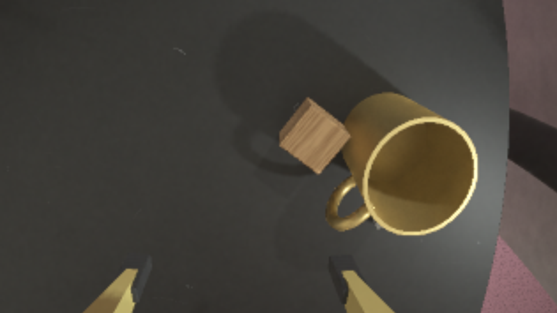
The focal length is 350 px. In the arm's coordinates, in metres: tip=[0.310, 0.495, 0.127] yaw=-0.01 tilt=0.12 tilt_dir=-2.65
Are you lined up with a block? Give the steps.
Block: pixel (313, 137)
Going straight down, the gripper lands at: (262, 143)
Gap right in the picture ≈ 0.042 m
Gap up in the picture ≈ 0.020 m
Picture right, in the arm's axes = (cos(yaw), sin(yaw)) = (cos(-0.01), sin(-0.01)) = (1.000, -0.010)
Picture up, in the arm's axes = (-sin(yaw), cos(yaw)) = (0.010, 1.000)
Move = gap right × picture right + gap up × picture up = 0.042 × (1.000, -0.010) + 0.020 × (0.010, 1.000) = (0.042, 0.020) m
New position = tip + move = (0.310, 0.495) + (0.042, 0.020) = (0.352, 0.515) m
Distance to move = √(0.042² + 0.020²) = 0.047 m
Lined up (within 0.02 m)? 0.047 ≥ 0.02, so no
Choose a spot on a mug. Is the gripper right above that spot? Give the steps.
Mug: pixel (405, 167)
Going straight down, the gripper lands at: (262, 143)
Gap right in the picture ≈ 0.137 m
Gap up in the picture ≈ -0.014 m
Picture right, in the arm's axes = (cos(yaw), sin(yaw)) = (cos(-0.01), sin(-0.01)) = (1.000, -0.010)
Picture up, in the arm's axes = (-sin(yaw), cos(yaw)) = (0.010, 1.000)
Move = gap right × picture right + gap up × picture up = 0.137 × (1.000, -0.010) + (-0.014) × (0.010, 1.000) = (0.137, -0.015) m
New position = tip + move = (0.310, 0.495) + (0.137, -0.015) = (0.447, 0.480) m
Distance to move = √(0.137² + (-0.015)²) = 0.138 m
Lined up (within 0.02 m)? 0.138 ≥ 0.02, so no
